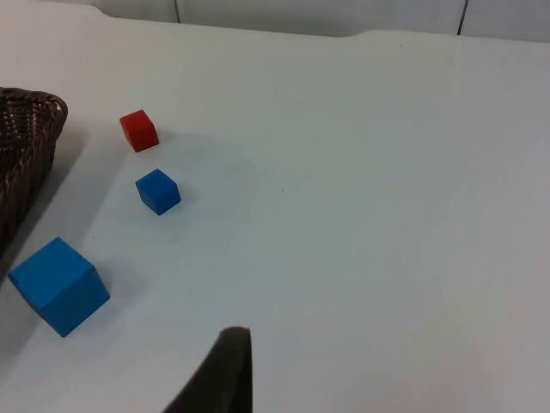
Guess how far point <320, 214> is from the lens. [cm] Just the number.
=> 51.5
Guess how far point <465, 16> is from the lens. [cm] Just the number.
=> 70.0
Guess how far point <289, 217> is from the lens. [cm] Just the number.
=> 51.4
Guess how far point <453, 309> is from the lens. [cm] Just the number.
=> 44.2
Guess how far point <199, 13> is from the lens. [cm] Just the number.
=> 77.2
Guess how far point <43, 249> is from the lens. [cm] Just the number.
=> 43.2
